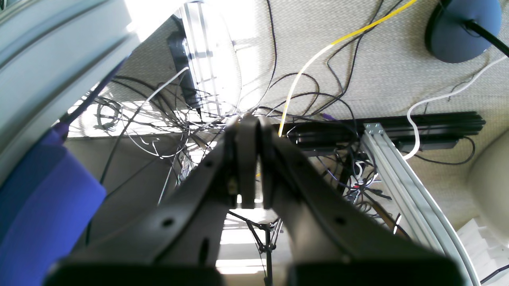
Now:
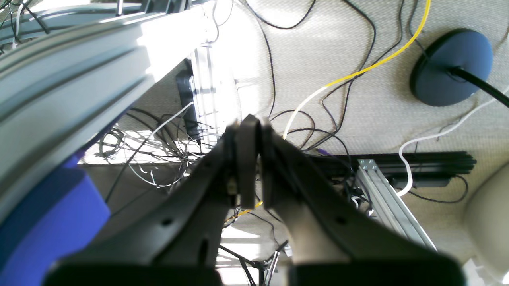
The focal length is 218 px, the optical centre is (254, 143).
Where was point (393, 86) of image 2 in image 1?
[406, 41]
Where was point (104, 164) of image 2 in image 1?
[105, 137]
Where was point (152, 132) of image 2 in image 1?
[148, 101]
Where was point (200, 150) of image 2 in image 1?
[201, 119]
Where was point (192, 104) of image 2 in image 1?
[187, 69]
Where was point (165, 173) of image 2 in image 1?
[167, 144]
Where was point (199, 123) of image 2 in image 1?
[197, 90]
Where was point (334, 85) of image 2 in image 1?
[341, 42]
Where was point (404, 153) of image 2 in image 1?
[412, 115]
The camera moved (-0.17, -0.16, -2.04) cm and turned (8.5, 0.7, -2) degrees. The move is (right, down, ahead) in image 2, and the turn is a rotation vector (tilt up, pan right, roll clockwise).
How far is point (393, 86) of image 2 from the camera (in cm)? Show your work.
Match in image 1: (406, 41)
Lens distortion: small
With the camera's turn undone = (406, 41) rotated by (-8.5, -0.7, 2) degrees = (397, 84)
Parallax in x = 397 - 393 = 4 px, too small to triangulate
Depth ≈ 63.8 cm
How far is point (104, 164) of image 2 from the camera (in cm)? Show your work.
Match in image 1: (105, 137)
Lens distortion: small
With the camera's turn undone = (105, 137) rotated by (-8.5, -0.7, 2) degrees = (100, 164)
Parallax in x = 100 - 104 = -4 px, too small to triangulate
Depth ≈ 82.2 cm
